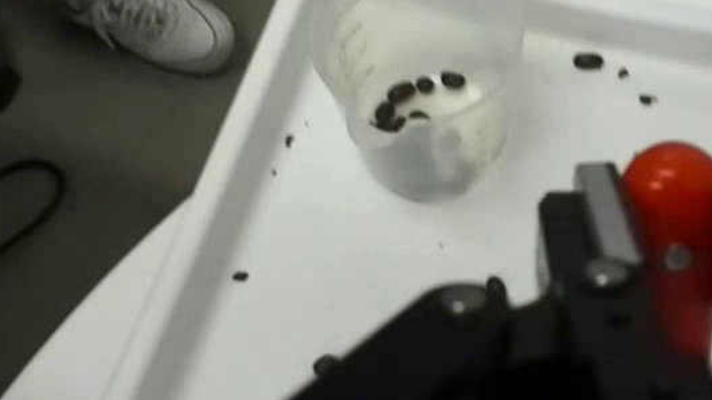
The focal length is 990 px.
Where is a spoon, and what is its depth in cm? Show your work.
Pixel: (676, 181)
Edges: (663, 141), (711, 333)
Size in pixels = √((711 − 663)² + (333 − 141)²) = 198 px
True size ≈ 3.5 cm
Distance = focal length × true size ÷ size in pixels = 990 × 3.5 ÷ 198 = 17.5 cm
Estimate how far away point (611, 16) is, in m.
0.454
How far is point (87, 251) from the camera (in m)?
1.164
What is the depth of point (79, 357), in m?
0.399
